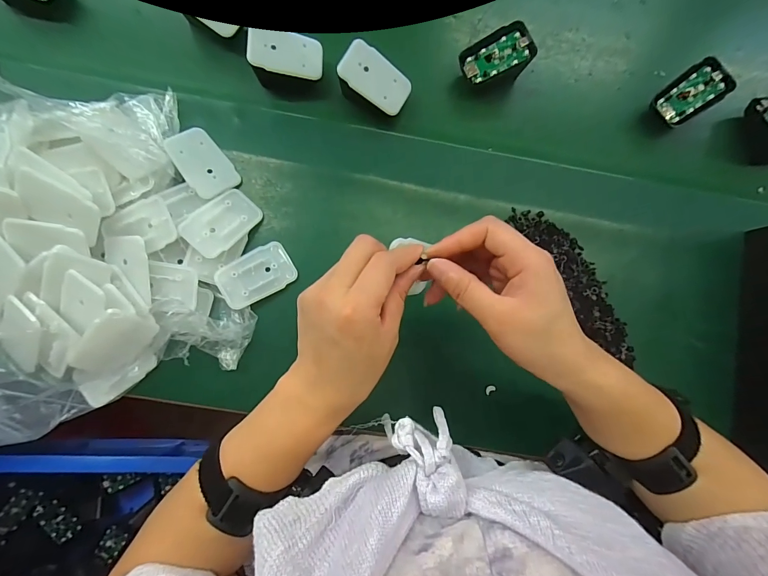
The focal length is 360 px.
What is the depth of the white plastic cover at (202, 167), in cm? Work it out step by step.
Edge pixels: (180, 132), (222, 192)
Real span ≈ 6.9 cm
Span in the image = √((222 − 180)² + (192 − 132)²) = 73 px
Distance = focal length × real span / span in the image = 360 × 6.9 / 73 = 34.0 cm
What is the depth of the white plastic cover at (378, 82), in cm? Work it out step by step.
Edge pixels: (343, 55), (406, 101)
Real span ≈ 7.4 cm
Span in the image = √((406 − 343)² + (101 − 55)²) = 78 px
Distance = focal length × real span / span in the image = 360 × 7.4 / 78 = 34.2 cm
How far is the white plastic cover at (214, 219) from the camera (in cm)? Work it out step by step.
Edge pixels: (191, 246), (248, 197)
Real span ≈ 7.0 cm
Span in the image = √((248 − 191)² + (246 − 197)²) = 75 px
Distance = focal length × real span / span in the image = 360 × 7.0 / 75 = 33.6 cm
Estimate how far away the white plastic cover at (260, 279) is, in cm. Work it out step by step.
Edge pixels: (221, 295), (289, 257)
Real span ≈ 7.4 cm
Span in the image = √((289 − 221)² + (295 − 257)²) = 78 px
Distance = focal length × real span / span in the image = 360 × 7.4 / 78 = 34.2 cm
